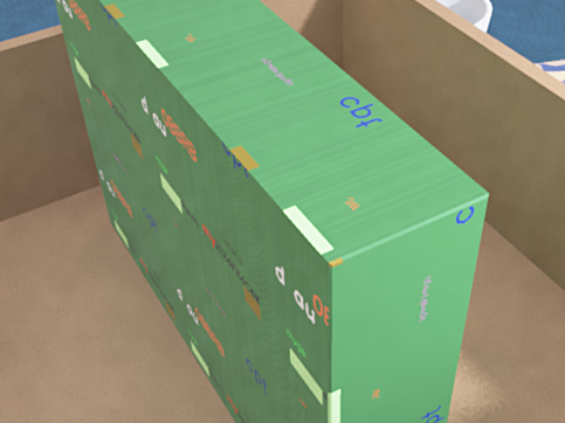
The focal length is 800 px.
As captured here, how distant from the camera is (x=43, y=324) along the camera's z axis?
1.547 ft

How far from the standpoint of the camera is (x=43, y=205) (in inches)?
21.69

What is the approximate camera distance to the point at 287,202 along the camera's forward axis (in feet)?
0.80

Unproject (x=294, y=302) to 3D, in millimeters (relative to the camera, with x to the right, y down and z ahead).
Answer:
(4, 30, 261)

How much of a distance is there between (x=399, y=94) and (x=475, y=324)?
0.18m

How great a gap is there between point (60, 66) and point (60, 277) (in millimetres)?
130

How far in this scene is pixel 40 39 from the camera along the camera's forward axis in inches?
19.04

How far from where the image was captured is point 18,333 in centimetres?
46.7

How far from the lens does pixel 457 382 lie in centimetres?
42.3

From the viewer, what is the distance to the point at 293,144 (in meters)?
0.27

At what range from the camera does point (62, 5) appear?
1.367 ft

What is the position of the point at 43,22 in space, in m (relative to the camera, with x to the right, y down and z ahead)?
(-0.646, -0.511, 2.224)
